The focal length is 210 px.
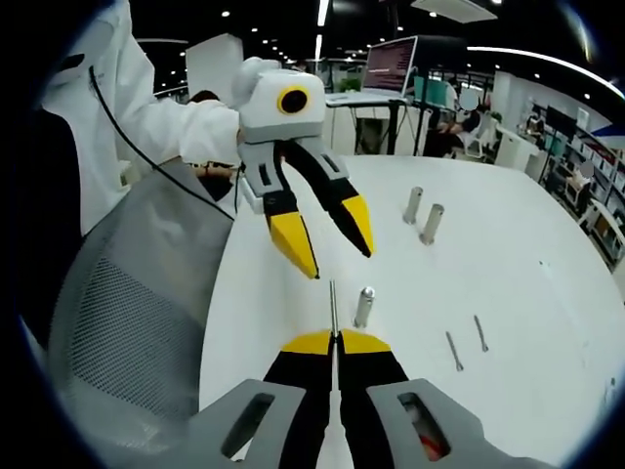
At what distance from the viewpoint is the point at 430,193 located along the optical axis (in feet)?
1.351

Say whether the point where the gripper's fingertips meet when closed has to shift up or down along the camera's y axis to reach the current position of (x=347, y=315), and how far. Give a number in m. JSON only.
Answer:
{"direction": "down", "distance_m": 0.023}

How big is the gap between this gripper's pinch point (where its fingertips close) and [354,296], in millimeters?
119

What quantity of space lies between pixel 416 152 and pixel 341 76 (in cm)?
392.6

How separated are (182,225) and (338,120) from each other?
1.443 metres

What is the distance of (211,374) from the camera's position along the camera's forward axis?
0.163 meters

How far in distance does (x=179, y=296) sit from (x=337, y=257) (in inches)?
8.96

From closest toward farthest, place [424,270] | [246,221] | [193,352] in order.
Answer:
[193,352] → [424,270] → [246,221]

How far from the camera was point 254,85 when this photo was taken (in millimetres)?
129

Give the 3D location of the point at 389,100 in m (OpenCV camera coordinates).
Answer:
(0.188, -0.412, 0.492)

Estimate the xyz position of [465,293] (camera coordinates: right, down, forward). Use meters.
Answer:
(0.190, 0.074, 0.228)

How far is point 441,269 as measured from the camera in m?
0.262

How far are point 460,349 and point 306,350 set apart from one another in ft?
0.661

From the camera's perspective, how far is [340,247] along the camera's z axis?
0.300 metres

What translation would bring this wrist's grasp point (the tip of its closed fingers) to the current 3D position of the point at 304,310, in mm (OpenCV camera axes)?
(-29, 20, 103)

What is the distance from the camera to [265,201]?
14.2 cm

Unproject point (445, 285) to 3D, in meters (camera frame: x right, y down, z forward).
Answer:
(0.162, 0.063, 0.241)

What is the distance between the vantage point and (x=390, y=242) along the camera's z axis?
0.305 metres

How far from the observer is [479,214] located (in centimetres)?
35.8

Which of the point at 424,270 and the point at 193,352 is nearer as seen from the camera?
the point at 193,352

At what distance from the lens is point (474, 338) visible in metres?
0.180

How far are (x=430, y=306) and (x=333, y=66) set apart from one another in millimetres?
5688

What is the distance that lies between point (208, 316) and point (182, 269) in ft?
0.258

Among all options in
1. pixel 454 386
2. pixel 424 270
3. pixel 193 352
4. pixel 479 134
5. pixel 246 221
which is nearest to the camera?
pixel 454 386

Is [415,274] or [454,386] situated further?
[415,274]

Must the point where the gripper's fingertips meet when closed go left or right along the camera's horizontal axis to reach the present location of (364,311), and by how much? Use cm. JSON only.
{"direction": "right", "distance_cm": 3.3}
